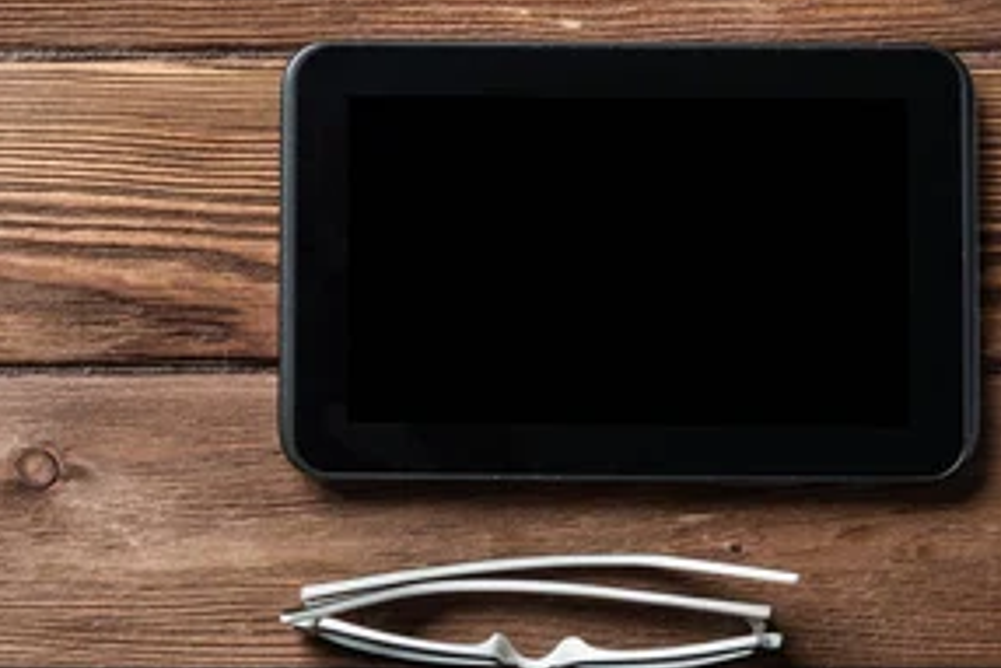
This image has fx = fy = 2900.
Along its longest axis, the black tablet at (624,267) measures 19.1 cm.
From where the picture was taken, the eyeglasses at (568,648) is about 79.7 cm away.
